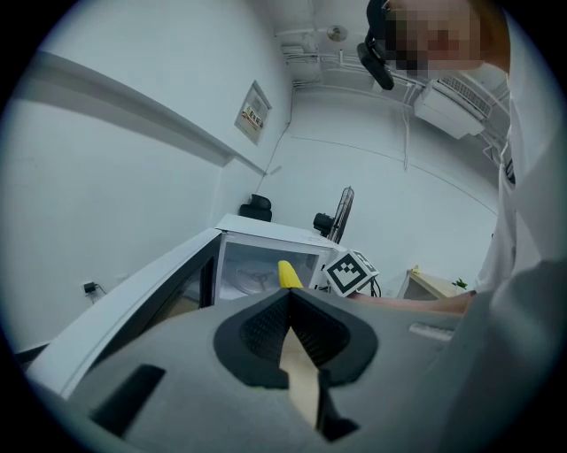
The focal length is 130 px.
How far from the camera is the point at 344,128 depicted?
4.944ft

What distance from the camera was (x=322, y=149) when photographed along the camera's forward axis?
159.9 cm

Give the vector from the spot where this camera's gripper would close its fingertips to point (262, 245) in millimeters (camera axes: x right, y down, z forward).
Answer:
(-69, 2, 232)

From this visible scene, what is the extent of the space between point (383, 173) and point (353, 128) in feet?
2.400

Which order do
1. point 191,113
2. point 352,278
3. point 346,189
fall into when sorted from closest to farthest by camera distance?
point 352,278 → point 191,113 → point 346,189

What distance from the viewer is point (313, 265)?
42.8 centimetres

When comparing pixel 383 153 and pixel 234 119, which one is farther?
pixel 383 153

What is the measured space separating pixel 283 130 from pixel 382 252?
7.075 feet

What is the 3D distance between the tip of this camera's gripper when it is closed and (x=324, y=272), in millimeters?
140

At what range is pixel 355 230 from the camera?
1557 mm

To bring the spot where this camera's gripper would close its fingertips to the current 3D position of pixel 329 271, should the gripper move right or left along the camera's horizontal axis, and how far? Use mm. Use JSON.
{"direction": "right", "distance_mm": 69}

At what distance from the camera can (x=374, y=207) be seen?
1483 mm

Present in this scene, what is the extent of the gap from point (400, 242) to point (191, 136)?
244.8 centimetres

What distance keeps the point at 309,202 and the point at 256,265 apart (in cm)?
126.8

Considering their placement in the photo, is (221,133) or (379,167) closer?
(221,133)

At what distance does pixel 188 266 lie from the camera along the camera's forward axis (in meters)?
0.136

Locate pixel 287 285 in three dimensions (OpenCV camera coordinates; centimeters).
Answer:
(0.3, 13.8, 28.6)

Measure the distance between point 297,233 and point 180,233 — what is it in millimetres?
1016

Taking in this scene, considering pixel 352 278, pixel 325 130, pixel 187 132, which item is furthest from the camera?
pixel 325 130

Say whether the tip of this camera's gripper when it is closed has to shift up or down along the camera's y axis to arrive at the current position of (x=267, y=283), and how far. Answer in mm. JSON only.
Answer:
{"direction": "down", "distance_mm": 169}

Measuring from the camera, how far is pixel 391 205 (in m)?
1.426

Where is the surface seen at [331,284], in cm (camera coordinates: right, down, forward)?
(7.9, 10.5, 21.4)

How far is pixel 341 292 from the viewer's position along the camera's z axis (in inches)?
7.80

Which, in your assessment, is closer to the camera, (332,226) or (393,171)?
(332,226)

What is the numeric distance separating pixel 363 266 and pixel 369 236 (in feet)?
5.276

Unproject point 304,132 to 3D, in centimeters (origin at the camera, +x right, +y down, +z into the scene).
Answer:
(25.4, -129.3, 164.6)

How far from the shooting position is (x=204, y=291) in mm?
259
